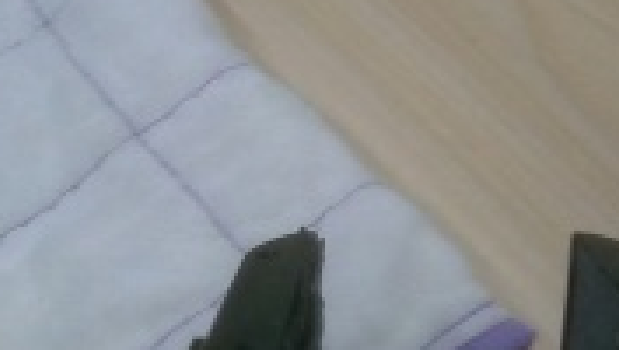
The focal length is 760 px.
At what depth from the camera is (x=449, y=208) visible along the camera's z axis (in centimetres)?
17.2

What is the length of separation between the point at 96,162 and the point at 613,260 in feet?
0.442

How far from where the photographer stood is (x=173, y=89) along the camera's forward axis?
19.7 cm

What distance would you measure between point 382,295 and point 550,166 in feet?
0.168

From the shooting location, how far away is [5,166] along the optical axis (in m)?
0.193

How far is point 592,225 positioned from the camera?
16.6 cm

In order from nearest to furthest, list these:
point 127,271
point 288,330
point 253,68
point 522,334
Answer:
point 288,330
point 522,334
point 127,271
point 253,68

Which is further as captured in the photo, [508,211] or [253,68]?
[253,68]

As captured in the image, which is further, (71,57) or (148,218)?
(71,57)

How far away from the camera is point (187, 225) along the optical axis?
177 millimetres

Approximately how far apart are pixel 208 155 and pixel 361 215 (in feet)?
0.134

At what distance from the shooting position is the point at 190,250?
0.571 ft

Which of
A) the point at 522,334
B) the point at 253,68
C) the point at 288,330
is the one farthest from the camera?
the point at 253,68

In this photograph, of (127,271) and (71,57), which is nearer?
(127,271)

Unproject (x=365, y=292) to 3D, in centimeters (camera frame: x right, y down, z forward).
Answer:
(1.2, 2.5, 16.3)

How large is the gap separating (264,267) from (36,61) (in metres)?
0.138

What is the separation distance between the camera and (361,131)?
7.35 inches

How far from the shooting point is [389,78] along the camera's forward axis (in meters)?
0.194

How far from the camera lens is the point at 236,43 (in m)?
0.206

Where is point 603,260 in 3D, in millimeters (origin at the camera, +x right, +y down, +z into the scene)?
(35, 10, 88)

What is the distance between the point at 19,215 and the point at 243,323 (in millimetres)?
122

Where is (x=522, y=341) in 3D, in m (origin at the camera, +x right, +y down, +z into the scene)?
(0.044, 0.034, 0.150)

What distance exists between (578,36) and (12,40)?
0.489 feet
